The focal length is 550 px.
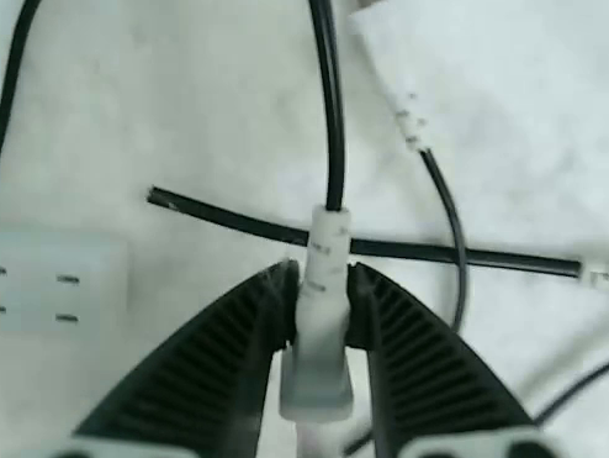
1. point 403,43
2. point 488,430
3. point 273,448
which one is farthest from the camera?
point 273,448

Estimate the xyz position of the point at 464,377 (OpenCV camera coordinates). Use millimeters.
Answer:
(27, 25, 94)

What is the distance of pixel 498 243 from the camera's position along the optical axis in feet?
0.529

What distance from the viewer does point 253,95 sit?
0.159 meters

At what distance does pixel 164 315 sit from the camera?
0.593ft

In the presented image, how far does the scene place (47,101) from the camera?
16.7 cm

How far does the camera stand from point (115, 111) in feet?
0.542

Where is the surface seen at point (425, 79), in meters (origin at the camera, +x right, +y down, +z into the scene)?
(0.034, -0.041, 0.151)

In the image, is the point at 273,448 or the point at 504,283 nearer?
the point at 504,283

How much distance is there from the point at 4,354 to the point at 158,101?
99 millimetres

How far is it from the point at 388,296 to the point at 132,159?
9.1 centimetres

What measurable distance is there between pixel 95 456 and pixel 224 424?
0.061 feet

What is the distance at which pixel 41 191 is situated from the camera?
0.174 metres

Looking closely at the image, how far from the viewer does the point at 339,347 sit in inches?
4.97

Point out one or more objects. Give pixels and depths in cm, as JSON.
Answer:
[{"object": "white outlet socket", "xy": [35, 279], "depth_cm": 16.3}, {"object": "white two-prong plug", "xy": [314, 342], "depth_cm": 12.6}]

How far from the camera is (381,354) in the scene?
0.103m

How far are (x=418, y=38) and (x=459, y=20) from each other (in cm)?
1.2

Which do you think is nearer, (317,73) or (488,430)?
(488,430)
